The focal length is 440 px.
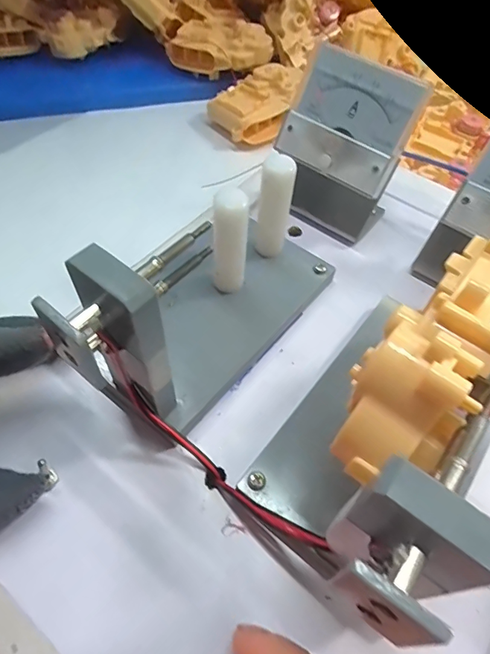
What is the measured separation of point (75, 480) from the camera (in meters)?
0.171

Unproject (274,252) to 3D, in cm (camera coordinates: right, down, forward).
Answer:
(1.5, -3.8, 22.6)

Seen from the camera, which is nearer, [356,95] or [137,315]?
[137,315]

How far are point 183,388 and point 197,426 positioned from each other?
17mm

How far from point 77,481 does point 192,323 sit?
0.081 metres

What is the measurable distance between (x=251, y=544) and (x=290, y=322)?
0.100 metres

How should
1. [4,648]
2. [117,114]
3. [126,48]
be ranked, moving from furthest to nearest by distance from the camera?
[126,48], [117,114], [4,648]

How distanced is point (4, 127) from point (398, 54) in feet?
1.273

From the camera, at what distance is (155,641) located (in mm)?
142

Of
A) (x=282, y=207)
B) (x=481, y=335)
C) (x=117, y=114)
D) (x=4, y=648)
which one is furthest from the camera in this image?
(x=117, y=114)

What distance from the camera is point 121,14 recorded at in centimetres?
46.0

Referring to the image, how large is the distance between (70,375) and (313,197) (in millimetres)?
173

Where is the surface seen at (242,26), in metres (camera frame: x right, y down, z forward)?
(-0.003, -0.299, 0.440)

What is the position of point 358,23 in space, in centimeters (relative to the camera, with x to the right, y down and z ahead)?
(10.8, -28.7, 41.8)

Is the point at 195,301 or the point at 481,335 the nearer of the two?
the point at 481,335

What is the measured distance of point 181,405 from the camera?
0.584 feet

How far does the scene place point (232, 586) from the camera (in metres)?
0.153

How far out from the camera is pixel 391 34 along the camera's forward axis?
0.437 m

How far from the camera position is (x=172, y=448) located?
0.178m

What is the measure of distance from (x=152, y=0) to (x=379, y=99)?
31.6 cm

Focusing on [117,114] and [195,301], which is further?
[117,114]

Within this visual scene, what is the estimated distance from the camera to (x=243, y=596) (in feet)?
0.498

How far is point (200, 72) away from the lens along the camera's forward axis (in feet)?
1.474
